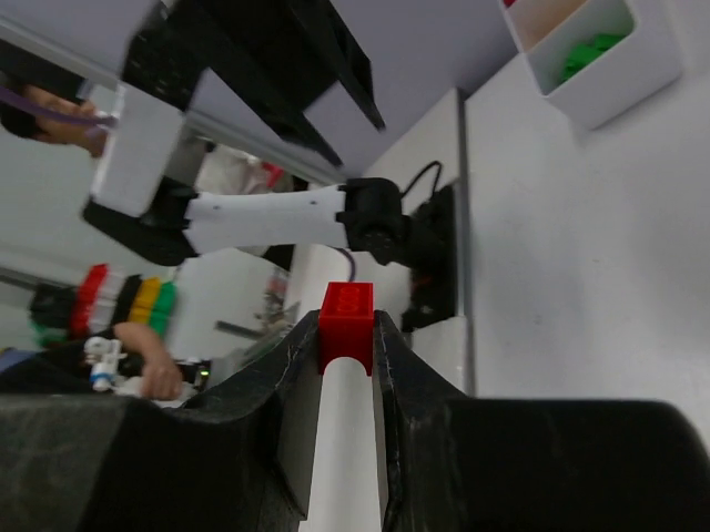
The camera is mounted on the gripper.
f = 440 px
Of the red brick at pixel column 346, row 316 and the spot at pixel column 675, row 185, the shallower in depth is the red brick at pixel column 346, row 316.
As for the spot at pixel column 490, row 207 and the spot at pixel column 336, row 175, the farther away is the spot at pixel column 336, row 175.
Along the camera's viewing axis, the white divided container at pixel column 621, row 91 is 15 in out.
